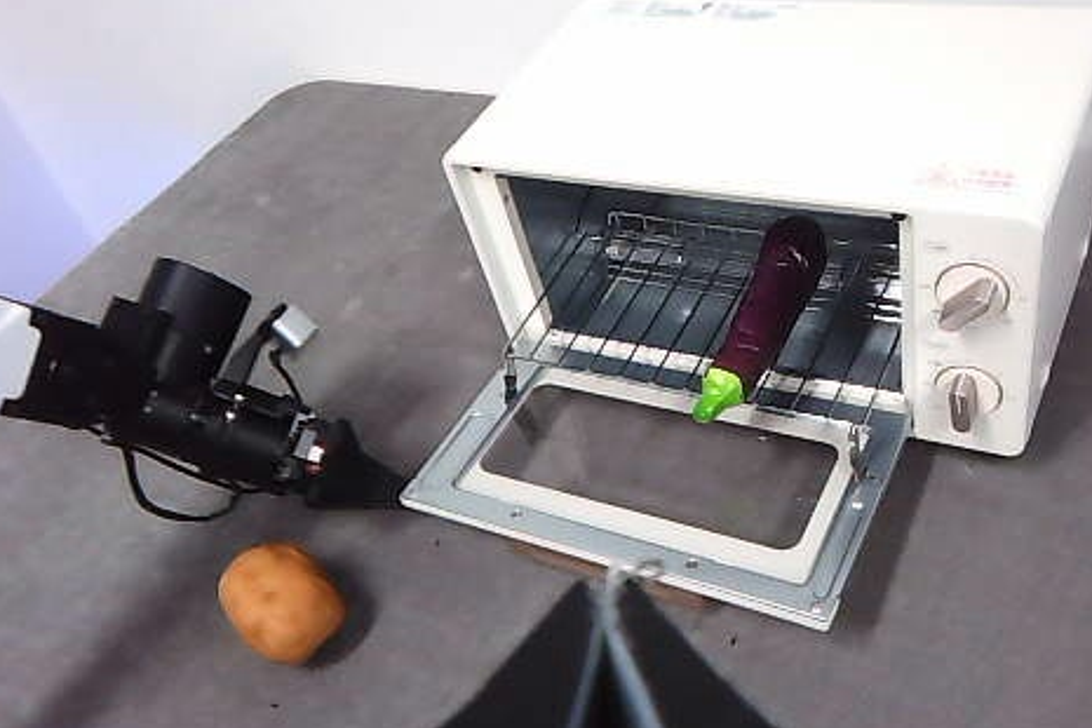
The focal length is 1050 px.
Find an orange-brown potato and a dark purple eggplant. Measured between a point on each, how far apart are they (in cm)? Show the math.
Orange-brown potato: pixel (280, 604), depth ≈ 63.3 cm
Dark purple eggplant: pixel (778, 294), depth ≈ 64.5 cm
Gap across the image ≈ 35.3 cm
Depth gap = 64.5 - 63.3 = 1.2 cm
Distance = sqrt(gap across the image^2 + depth gap^2) = sqrt(35.3^2 + 1.2^2) = 35.3 cm
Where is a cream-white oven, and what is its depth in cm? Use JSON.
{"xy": [827, 97], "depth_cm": 61.8}
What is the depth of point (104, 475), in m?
0.82
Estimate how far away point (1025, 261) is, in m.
0.53
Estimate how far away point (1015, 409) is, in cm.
60.7
